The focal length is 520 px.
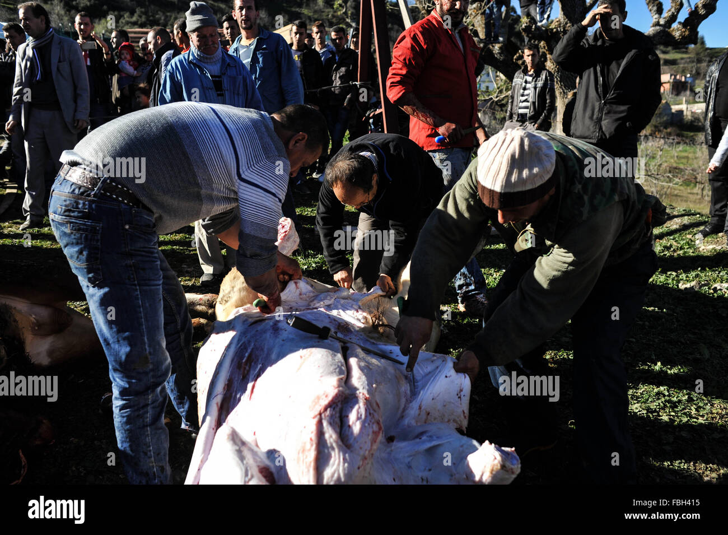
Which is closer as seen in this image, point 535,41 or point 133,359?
point 133,359

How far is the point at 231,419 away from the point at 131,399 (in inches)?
20.6

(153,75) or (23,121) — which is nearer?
(23,121)

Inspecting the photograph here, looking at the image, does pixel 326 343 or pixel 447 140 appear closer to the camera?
pixel 326 343

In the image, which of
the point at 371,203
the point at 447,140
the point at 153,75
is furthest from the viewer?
the point at 153,75

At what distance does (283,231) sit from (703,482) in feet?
11.1

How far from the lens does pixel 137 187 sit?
250 centimetres

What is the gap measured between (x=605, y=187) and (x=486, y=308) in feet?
3.97

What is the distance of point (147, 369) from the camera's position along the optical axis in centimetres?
263

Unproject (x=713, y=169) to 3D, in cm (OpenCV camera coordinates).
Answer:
(444, -125, 666)

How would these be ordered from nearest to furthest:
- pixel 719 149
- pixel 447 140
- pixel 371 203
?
pixel 371 203
pixel 447 140
pixel 719 149

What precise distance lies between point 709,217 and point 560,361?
5.21 metres

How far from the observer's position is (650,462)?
3264 mm

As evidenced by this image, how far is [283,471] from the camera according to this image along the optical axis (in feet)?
7.52

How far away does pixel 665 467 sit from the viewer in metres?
3.22

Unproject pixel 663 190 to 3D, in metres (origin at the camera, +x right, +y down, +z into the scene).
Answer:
(7.92, -2.04, 13.82)

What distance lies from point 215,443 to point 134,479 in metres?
0.70

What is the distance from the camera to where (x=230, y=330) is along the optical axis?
313 cm

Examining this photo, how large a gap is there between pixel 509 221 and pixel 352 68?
7.99 meters

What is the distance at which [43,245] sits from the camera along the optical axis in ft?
21.5

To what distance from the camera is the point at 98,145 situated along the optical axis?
2498 mm

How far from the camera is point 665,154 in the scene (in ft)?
64.0

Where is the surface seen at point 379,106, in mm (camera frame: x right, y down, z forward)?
(262, -2732, 8898)
